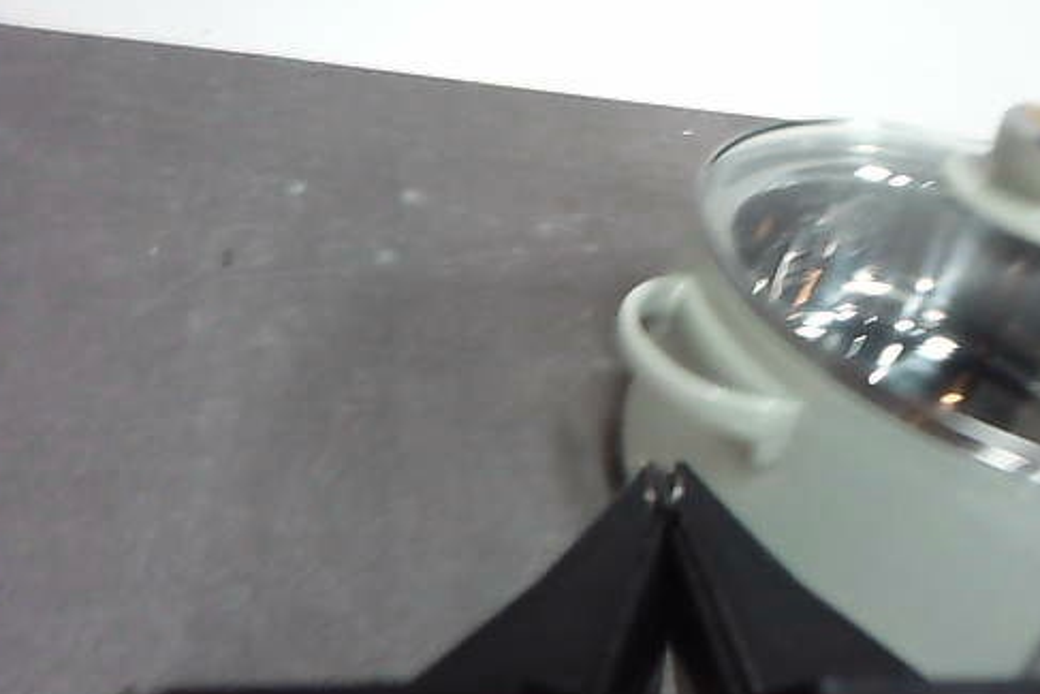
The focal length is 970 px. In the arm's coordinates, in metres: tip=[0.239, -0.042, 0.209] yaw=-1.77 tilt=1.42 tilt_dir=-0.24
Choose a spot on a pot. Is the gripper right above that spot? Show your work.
Pot: at (1002, 353)
Going straight down, the gripper lands: below the image
Offset right in the image ≈ 0.189 m
Offset up in the image ≈ 0.277 m
Image right, in the arm's axes = (cos(yaw), sin(yaw)) = (cos(-1.77), sin(-1.77)) = (-0.198, -0.980)
Image up, in the arm's axes = (-sin(yaw), cos(yaw)) = (0.980, -0.198)
Move = offset right × image right + offset up × image up = 0.189 × (-0.198, -0.980) + 0.277 × (0.980, -0.198) = (0.234, -0.240) m
Goal = tip + move = (0.239, -0.042) + (0.234, -0.240) = (0.473, -0.282) m
Length of the move = √(0.234² + (-0.240)²) = 0.335 m
Lined up (within 0.02 m)? 0.335 ≥ 0.02, so no
